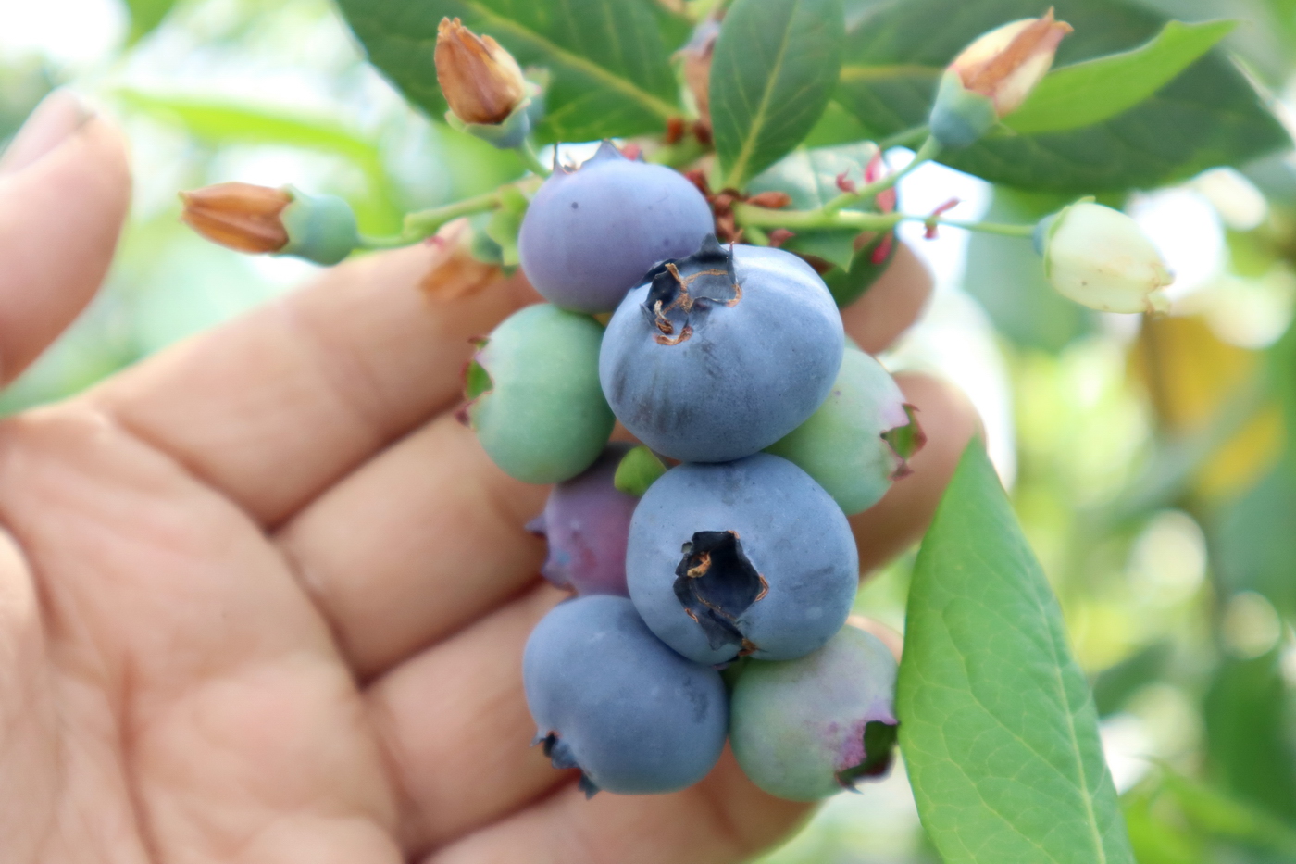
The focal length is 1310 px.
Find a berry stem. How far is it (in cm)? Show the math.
Position in the image: (858, 220)
Endpoints: (734, 213), (1034, 229)
Apparent span = √((1034 - 734)² + (229 - 213)²) = 300 px
Physical span ≈ 2.4 cm
Distance = focal length · physical span / apparent span = 1310 · 2.4 / 300 = 10.5 cm
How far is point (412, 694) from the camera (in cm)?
15.1
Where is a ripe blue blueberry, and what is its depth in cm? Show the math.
Position in the image: (721, 353)
Endpoints: (609, 402), (832, 301)
Apparent span = √((832 - 609)² + (402 - 301)²) = 245 px
Physical span ≈ 1.7 cm
Distance = focal length · physical span / apparent span = 1310 · 1.7 / 245 = 9.1 cm
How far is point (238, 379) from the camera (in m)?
0.152
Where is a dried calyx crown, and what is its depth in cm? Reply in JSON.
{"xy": [690, 290], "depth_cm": 8.9}
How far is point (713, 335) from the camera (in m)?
0.088
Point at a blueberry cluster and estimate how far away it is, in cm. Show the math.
Position in the image: (710, 511)
Endpoints: (606, 143), (762, 786)
Apparent span = √((762 - 606)² + (786 - 143)²) = 662 px
Physical span ≈ 5.0 cm
Distance = focal length · physical span / apparent span = 1310 · 5.0 / 662 = 9.9 cm
